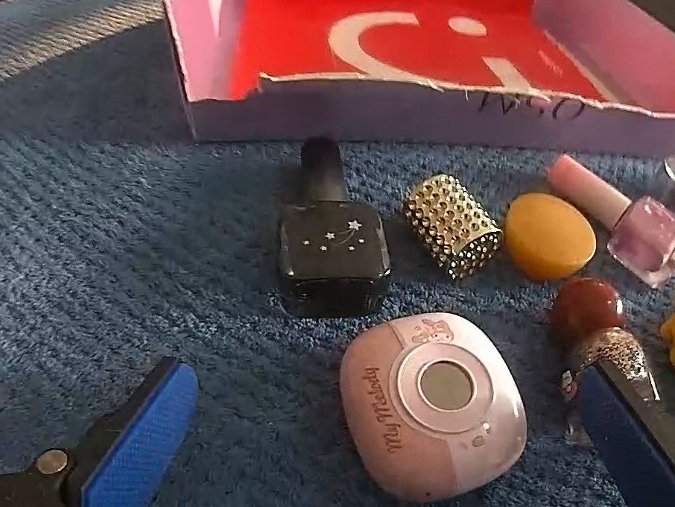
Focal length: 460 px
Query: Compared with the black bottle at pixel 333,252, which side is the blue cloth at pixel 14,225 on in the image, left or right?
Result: left
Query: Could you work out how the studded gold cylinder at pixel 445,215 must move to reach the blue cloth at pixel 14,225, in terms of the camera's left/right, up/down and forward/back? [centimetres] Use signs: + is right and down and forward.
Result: (-17.1, +0.3, -1.5)
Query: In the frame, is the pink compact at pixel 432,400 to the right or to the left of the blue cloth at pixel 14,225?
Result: right
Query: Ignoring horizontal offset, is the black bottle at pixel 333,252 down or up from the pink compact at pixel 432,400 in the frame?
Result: up
